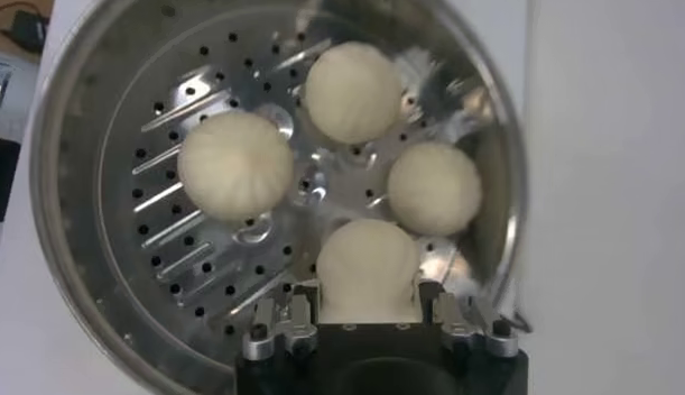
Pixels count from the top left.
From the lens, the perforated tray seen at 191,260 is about 25.7 centimeters away.
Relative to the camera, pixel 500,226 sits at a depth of 25.8 centimeters.
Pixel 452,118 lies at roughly 29.5 centimeters from the camera.
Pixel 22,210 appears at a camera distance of 36.6 centimeters.
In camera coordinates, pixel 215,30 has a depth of 28.1 centimeters.
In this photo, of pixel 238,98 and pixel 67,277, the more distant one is pixel 238,98.
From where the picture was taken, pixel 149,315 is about 23.6 centimeters away.
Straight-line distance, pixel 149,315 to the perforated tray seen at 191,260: 4.2 centimeters.
